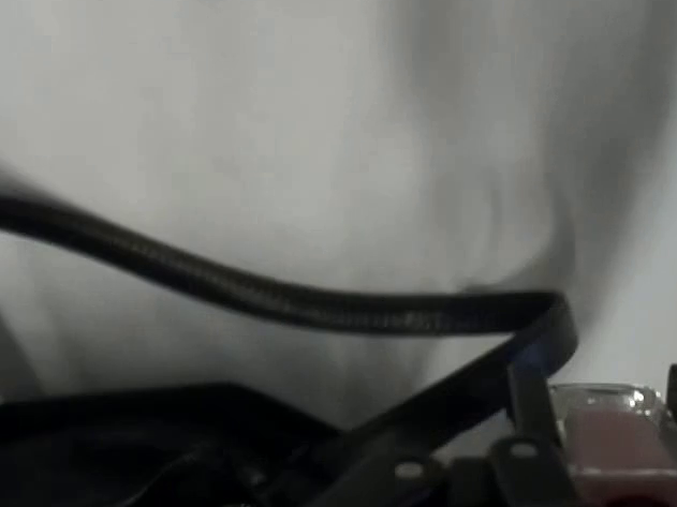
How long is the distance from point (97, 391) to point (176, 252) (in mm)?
71

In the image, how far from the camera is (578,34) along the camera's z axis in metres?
0.241

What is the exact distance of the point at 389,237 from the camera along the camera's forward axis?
277 mm

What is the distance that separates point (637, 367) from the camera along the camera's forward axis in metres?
0.286

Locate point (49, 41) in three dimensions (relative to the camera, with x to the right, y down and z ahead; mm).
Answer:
(-87, -65, 265)

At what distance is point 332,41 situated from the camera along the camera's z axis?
0.253m

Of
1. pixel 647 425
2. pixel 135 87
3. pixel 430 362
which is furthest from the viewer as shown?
pixel 430 362

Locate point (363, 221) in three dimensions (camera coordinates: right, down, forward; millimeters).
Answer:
(9, -11, 276)

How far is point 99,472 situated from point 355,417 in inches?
4.06

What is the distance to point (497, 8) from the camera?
242 millimetres

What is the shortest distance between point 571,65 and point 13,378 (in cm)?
23.3

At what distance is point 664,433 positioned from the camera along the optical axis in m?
0.144

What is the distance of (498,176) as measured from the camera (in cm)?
26.3

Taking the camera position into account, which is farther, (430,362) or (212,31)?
(430,362)

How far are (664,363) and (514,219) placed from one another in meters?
0.085

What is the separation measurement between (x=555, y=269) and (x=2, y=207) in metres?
0.185

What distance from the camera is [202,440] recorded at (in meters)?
0.242

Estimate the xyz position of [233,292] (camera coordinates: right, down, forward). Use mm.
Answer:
(-36, 14, 287)

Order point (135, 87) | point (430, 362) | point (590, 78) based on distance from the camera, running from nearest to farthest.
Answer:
point (590, 78)
point (135, 87)
point (430, 362)

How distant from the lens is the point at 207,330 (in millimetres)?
300

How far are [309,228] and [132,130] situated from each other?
64mm

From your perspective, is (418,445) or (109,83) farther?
(109,83)

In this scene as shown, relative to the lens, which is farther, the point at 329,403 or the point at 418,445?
the point at 329,403
